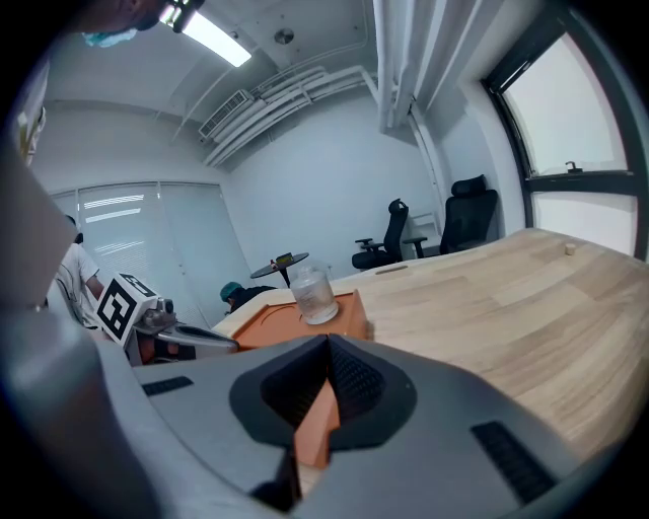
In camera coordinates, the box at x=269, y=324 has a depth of 30 cm.
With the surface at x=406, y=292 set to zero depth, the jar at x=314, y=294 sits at -12 cm.
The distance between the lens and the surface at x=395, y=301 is 35 cm.
